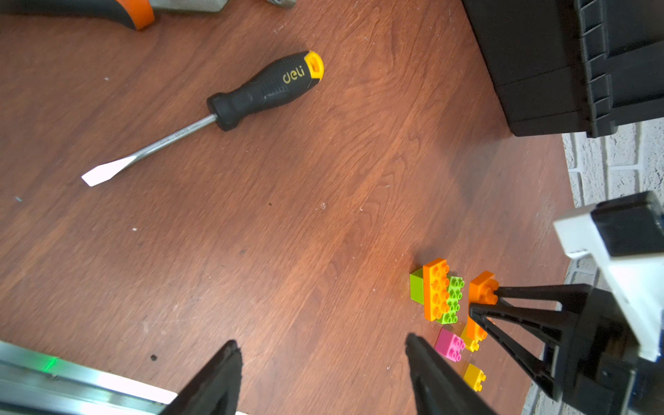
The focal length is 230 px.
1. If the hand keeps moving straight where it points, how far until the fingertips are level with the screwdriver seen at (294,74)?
4.9 inches.
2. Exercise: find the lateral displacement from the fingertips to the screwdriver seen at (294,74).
About 0.9 inches to the left, I think.
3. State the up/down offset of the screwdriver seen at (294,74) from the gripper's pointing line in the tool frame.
Nudge it 3.7 inches up.
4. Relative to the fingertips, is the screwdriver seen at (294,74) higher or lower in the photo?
In the photo, the screwdriver seen at (294,74) appears higher than the fingertips.
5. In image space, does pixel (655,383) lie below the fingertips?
Yes.
